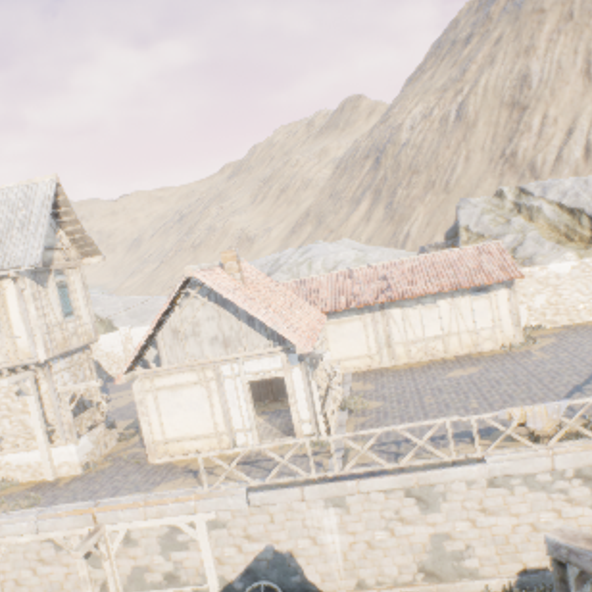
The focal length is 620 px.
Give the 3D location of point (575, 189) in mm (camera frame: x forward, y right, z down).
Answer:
(35026, 15387, -5815)

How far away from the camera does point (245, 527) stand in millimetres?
15851

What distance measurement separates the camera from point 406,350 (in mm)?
27658

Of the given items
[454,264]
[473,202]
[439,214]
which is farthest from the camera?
[439,214]

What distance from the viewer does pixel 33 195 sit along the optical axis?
2065 cm

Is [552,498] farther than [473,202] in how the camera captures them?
No

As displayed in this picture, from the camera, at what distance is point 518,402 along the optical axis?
19246mm

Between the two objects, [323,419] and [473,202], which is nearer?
[323,419]

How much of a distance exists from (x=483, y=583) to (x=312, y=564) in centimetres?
425

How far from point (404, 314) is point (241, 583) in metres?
14.8

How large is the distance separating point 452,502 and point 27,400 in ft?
44.5

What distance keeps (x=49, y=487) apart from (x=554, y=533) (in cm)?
1763

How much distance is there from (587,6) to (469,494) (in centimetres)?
6876

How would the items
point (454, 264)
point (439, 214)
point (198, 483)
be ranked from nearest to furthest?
point (198, 483)
point (454, 264)
point (439, 214)

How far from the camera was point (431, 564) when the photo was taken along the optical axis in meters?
15.4

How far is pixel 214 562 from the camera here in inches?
631

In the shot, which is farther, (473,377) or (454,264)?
(454,264)

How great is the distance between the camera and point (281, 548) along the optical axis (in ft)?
51.8

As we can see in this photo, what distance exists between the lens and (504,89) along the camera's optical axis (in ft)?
228

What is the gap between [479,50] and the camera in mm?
81254

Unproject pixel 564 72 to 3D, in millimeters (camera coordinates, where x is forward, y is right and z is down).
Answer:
(63804, 26685, -22258)

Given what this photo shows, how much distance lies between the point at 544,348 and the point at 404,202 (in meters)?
45.8

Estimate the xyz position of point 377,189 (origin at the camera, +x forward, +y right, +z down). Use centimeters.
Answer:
(7812, 1006, -1318)
